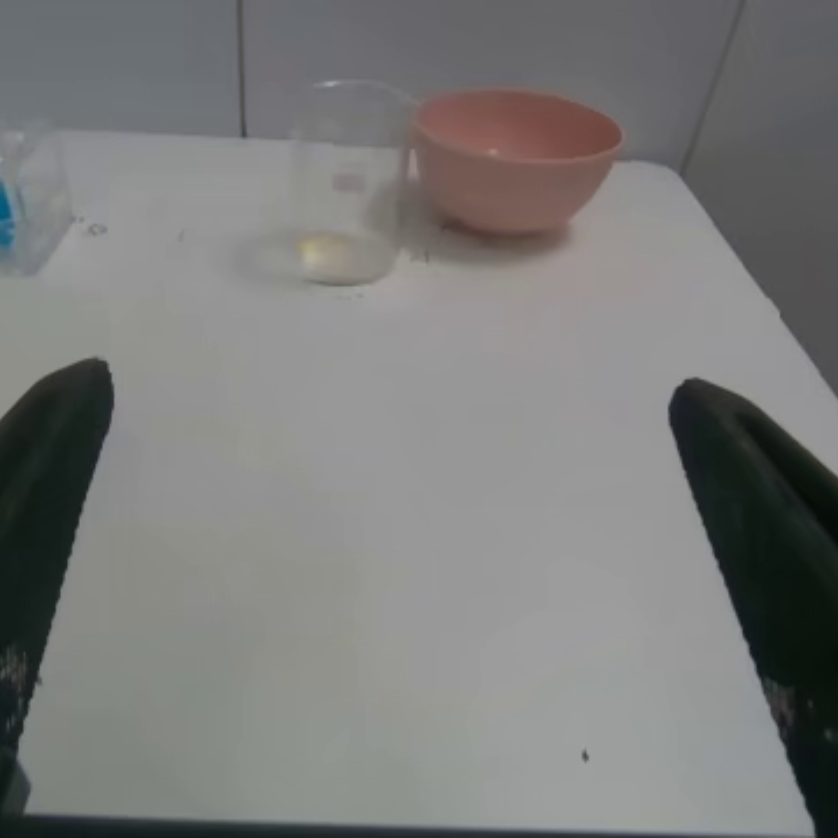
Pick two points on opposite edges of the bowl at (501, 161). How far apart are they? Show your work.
Real size ≈ 12.6 cm
Edges: (417, 161), (611, 161)
Apparent size = 611 - 417 = 194 px
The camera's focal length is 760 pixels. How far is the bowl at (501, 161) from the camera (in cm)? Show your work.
Depth = focal length × real size / apparent size = 760 × 12.6 / 194 = 49.4 cm
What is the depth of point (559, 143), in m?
0.576
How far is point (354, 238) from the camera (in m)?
0.524
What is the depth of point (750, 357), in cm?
45.0
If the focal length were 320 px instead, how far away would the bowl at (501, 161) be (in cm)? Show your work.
Depth = focal length × real size / apparent size = 320 × 12.6 / 194 = 20.8 cm
